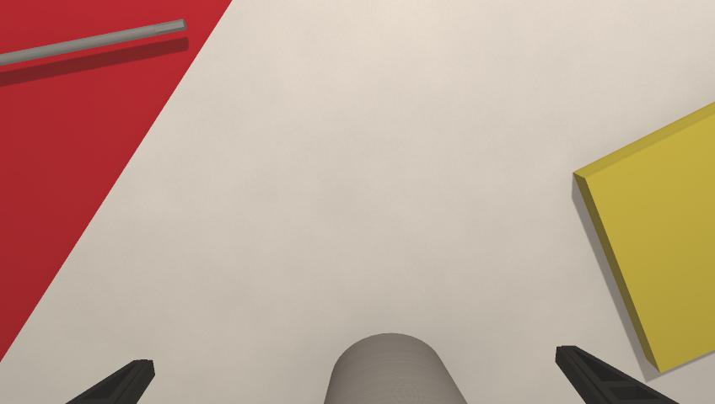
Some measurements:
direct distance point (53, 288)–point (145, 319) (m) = 0.039
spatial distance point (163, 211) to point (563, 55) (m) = 0.166
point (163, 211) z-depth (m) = 0.180
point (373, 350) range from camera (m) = 0.187
